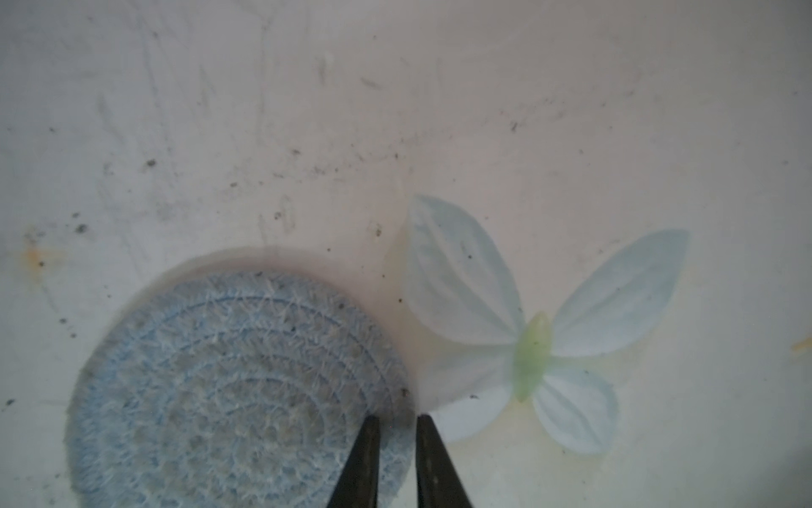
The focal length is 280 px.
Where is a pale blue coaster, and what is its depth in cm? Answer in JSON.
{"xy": [229, 388], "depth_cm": 8.8}
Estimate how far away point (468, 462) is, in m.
0.106
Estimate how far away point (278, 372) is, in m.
0.089
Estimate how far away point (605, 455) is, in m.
0.114
